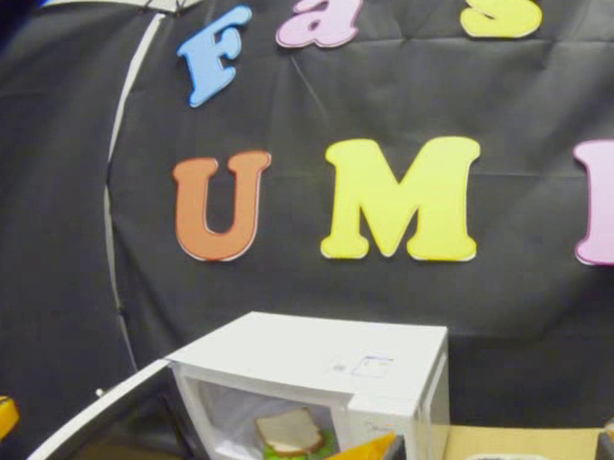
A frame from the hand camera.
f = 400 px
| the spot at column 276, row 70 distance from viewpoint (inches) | 38.2 |
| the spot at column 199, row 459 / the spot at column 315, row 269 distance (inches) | 21.3 |
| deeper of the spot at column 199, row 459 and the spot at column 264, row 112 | spot at column 264, row 112 |
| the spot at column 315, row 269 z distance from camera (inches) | 35.9 |
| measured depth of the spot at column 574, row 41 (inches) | 24.8 |
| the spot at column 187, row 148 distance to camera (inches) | 43.9 |
